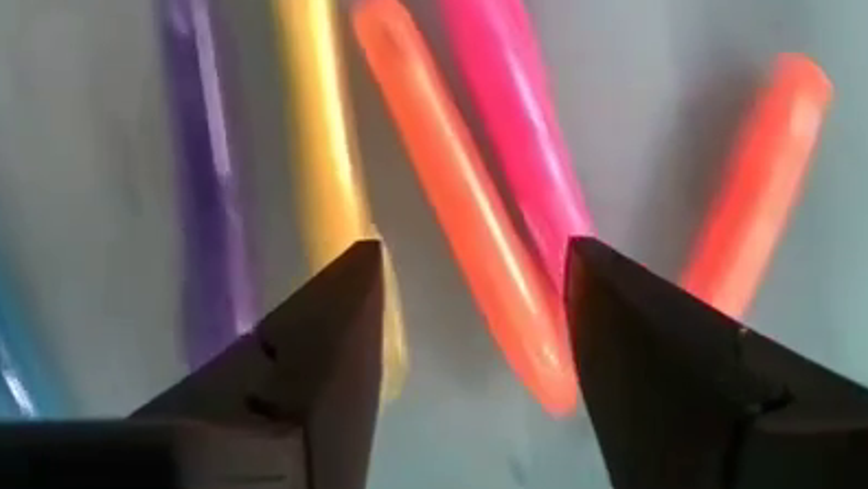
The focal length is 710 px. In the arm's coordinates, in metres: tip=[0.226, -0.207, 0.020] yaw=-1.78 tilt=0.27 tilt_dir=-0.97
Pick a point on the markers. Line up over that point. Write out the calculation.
Markers: pixel (457, 198)
Going straight down, the gripper lands at: (452, 225)
Error right in the picture ≈ 0.001 m
Error up in the picture ≈ 0.005 m
Picture right, in the arm's axes = (cos(yaw), sin(yaw)) = (cos(-1.78), sin(-1.78)) = (-0.208, -0.978)
Picture up, in the arm's axes = (-sin(yaw), cos(yaw)) = (0.978, -0.208)
Move = error right * picture right + error up * picture up = 0.001 * (-0.208, -0.978) + 0.005 * (0.978, -0.208) = (0.005, -0.002) m
Target = tip + move = (0.226, -0.207) + (0.005, -0.002) = (0.231, -0.209) m
Length of the move = sqrt(0.005^2 + (-0.002)^2) = 0.005 m
Already lined up (within 0.02 m)? 0.005 < 0.02, so yes
